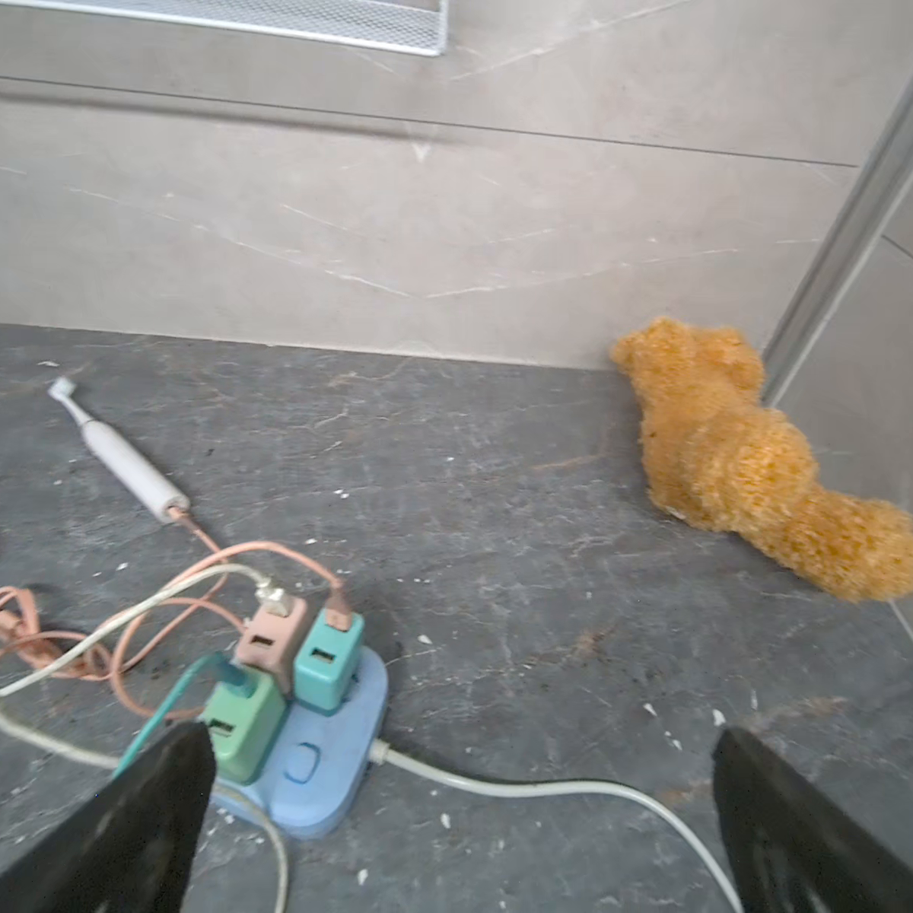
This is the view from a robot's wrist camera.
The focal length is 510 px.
What's the depth of the green adapter seen at (240, 716) in this frame? Report lengths in cm. Digits only. -> 25.0
Is the blue power strip seen at (317, 758) beyond where the jaws end up after a 8.3 cm advance along their pointing direction? -> yes
Determine the left-right offset of the blue power strip seen at (317, 758) from the fingertips. Report lengths in cm. -> left 8.4
Relative to where the hand is now, is the green adapter seen at (240, 716) left or right? -> left
